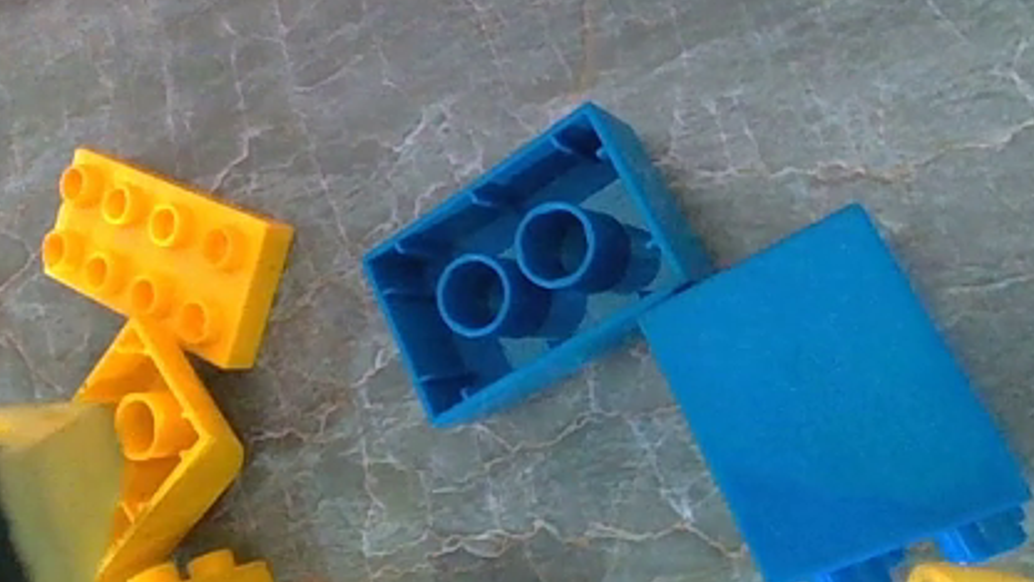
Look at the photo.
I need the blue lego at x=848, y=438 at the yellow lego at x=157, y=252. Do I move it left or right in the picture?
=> left
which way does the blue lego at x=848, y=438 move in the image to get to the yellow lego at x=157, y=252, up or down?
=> up
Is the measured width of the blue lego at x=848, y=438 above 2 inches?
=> no
